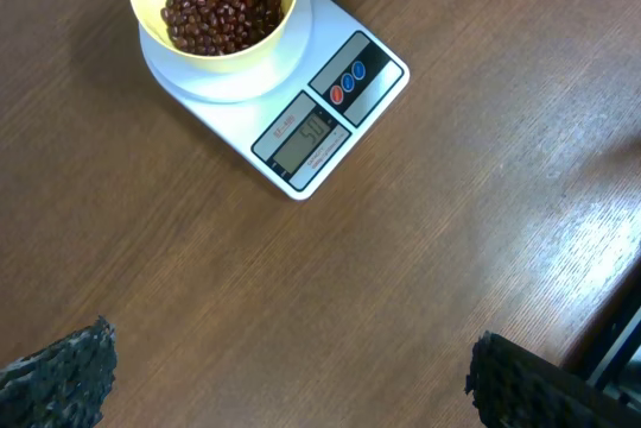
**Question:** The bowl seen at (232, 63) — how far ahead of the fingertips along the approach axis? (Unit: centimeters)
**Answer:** 22.3

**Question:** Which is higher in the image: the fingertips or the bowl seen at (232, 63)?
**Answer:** the bowl seen at (232, 63)

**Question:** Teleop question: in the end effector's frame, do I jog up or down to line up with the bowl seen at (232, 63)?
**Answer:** up

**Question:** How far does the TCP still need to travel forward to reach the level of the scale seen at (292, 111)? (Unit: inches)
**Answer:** 10.0

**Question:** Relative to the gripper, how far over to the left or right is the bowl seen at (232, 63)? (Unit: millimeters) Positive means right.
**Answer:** -48

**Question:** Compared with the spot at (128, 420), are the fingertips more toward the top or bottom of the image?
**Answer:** top

